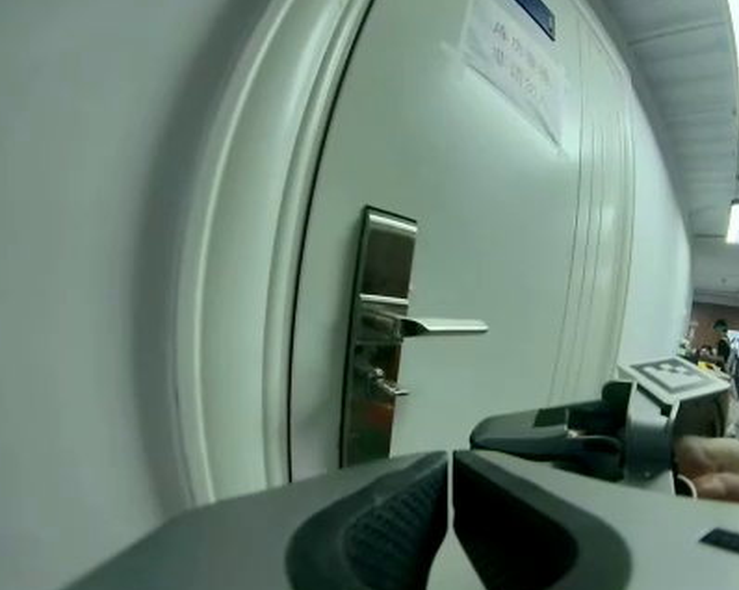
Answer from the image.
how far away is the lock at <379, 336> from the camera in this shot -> 32cm
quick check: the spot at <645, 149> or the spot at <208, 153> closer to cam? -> the spot at <208, 153>
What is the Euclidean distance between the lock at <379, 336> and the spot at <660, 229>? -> 169cm
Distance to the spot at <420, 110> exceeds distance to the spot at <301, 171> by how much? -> 5cm
